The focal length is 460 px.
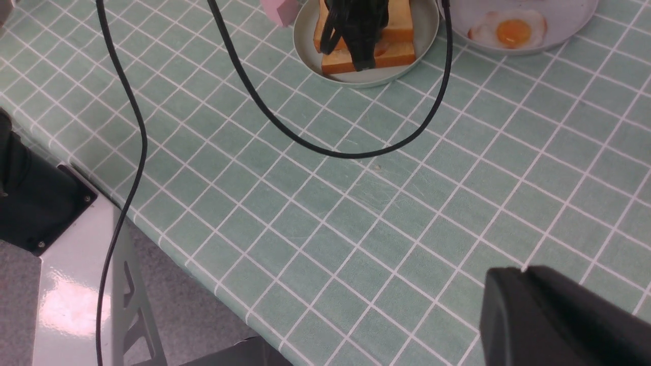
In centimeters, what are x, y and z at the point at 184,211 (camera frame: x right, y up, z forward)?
(-17.8, -2.4, 54.5)

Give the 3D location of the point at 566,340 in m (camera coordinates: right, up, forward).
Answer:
(0.042, -0.027, 0.085)

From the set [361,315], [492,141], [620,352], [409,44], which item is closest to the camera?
[620,352]

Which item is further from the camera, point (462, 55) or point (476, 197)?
point (462, 55)

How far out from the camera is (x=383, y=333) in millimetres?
441

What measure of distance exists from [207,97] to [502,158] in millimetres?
381

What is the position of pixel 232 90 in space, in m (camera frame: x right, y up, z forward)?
(-0.136, 0.134, 0.613)

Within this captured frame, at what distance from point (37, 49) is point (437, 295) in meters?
0.71

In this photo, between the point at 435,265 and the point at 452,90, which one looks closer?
the point at 435,265

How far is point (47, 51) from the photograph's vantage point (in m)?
0.72

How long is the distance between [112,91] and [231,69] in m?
0.18

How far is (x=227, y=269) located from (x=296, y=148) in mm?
163

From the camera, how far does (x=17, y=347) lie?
53.89 inches

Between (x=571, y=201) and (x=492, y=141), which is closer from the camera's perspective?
(x=571, y=201)

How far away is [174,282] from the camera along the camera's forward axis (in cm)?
128.5

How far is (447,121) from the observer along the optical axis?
20.86 inches

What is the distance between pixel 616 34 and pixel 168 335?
3.845ft

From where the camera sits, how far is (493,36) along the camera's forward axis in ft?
1.82

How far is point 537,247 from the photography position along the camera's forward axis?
45.0 cm

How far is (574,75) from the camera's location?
523mm

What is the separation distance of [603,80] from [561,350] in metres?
0.52

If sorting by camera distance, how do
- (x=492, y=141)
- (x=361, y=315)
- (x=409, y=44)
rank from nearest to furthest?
(x=361, y=315) → (x=492, y=141) → (x=409, y=44)

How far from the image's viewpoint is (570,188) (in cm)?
46.9
